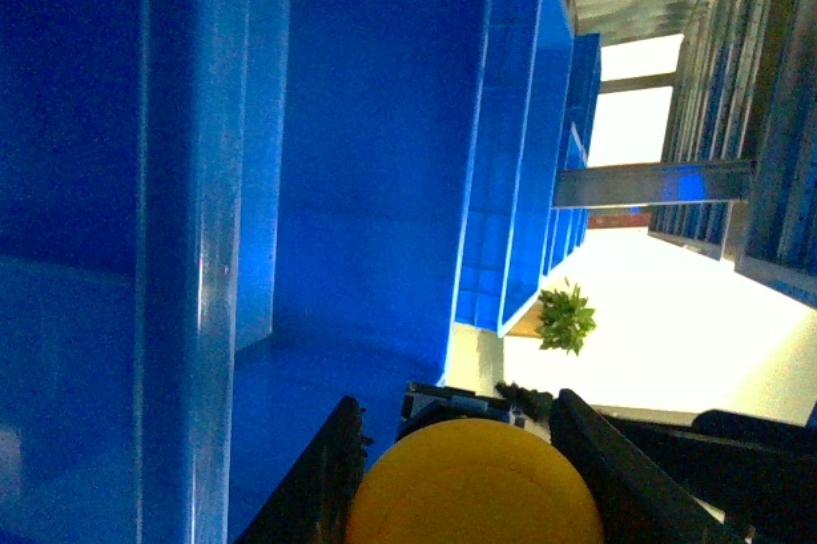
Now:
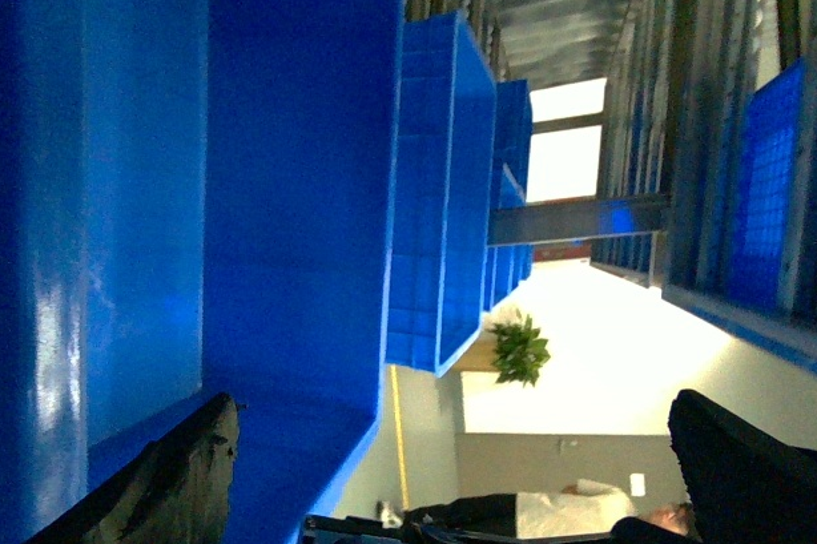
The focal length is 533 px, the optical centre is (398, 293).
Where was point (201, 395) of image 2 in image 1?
[272, 338]
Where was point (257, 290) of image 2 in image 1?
[330, 239]
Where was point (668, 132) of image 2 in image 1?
[757, 93]
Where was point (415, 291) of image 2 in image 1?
[481, 250]
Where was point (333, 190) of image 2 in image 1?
[412, 140]
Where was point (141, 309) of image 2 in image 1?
hidden
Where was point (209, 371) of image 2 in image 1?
[278, 318]
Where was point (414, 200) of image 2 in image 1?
[486, 155]
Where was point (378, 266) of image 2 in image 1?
[454, 220]
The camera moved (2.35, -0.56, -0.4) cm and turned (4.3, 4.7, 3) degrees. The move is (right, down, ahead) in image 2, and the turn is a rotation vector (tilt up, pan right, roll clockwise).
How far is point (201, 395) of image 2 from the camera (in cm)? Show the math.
Same point in image 1: (272, 338)
Lens distortion: small
Corrected for the turn = (272, 338) rotated by (-4.3, -4.7, -3) degrees = (227, 388)
Disparity in x = 227 − 201 = 26 px
Pixels from centre = 227 − 398 = -171 px
Depth = (focal length × move right − pixels from centre × move ahead) / disparity = (533 × 2.35 − (-171) × (-0.4)) / 26 = (1252.55 − 68.4) / 26 = 1184.15 / 26 = 45.5 cm
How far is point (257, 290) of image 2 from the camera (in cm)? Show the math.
Same point in image 1: (330, 239)
Lens distortion: small
Corrected for the turn = (330, 239) rotated by (-4.3, -4.7, -3) degrees = (284, 284)
Disparity in x = 284 − 257 = 27 px
Pixels from centre = 284 − 398 = -114 px
Depth = (focal length × move right − pixels from centre × move ahead) / disparity = (533 × 2.35 − (-114) × (-0.4)) / 27 = (1252.55 − 45.6) / 27 = 1206.95 / 27 = 44.7 cm
